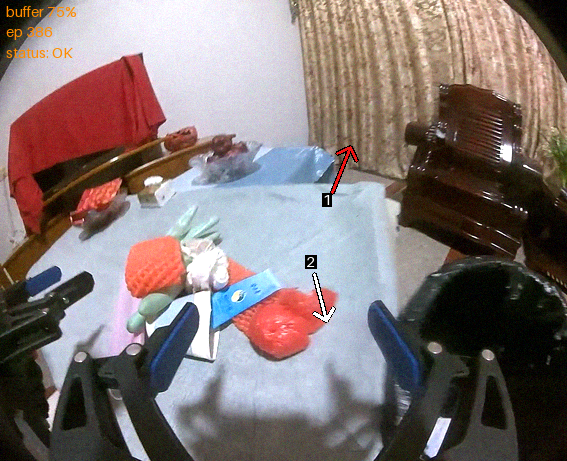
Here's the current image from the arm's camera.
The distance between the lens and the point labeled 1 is 209cm.
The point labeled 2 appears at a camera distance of 21cm.
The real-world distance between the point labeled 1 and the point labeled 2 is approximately 227cm.
